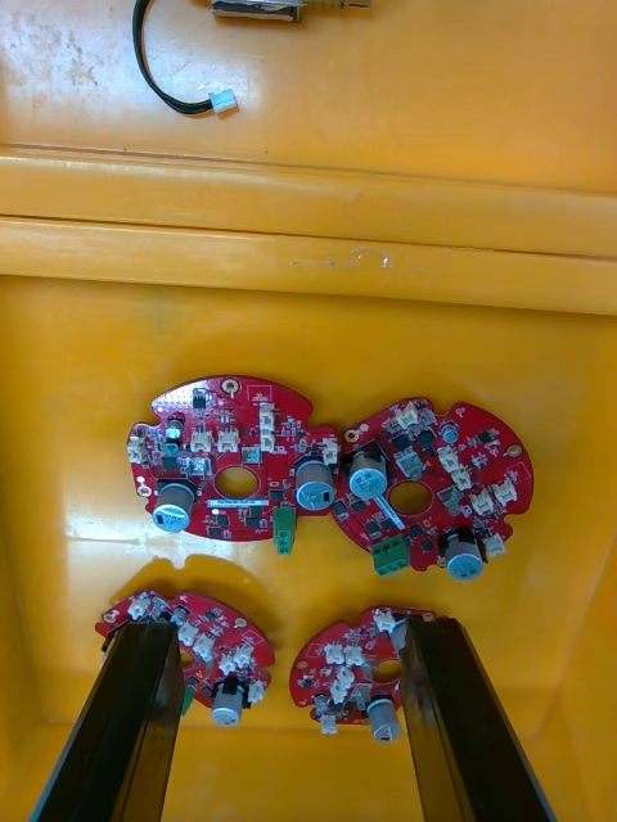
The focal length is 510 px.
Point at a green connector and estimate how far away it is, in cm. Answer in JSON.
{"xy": [391, 555], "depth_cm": 23.4}
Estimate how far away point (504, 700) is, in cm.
29.0
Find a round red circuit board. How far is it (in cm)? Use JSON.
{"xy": [468, 466], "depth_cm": 22.2}
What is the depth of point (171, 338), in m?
0.207
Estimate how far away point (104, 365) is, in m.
0.211
